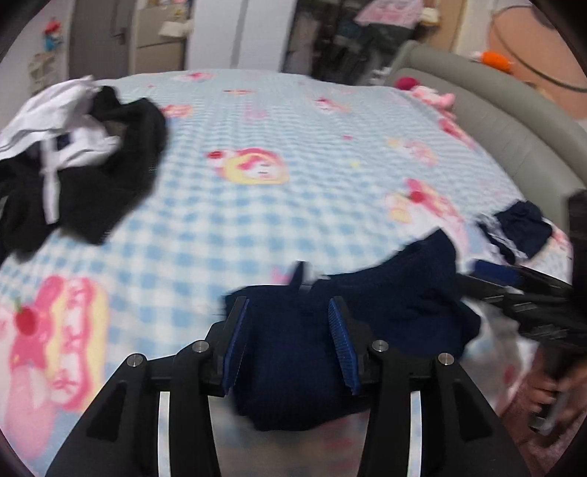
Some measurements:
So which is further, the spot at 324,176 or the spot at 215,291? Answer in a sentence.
The spot at 324,176 is deeper.
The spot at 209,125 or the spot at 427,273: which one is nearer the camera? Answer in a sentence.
I'd say the spot at 427,273.
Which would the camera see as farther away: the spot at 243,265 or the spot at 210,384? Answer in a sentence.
That's the spot at 243,265.
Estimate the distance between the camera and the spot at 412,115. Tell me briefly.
69.2 centimetres, roughly.
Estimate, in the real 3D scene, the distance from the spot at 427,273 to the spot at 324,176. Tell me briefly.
Around 21.6 centimetres.
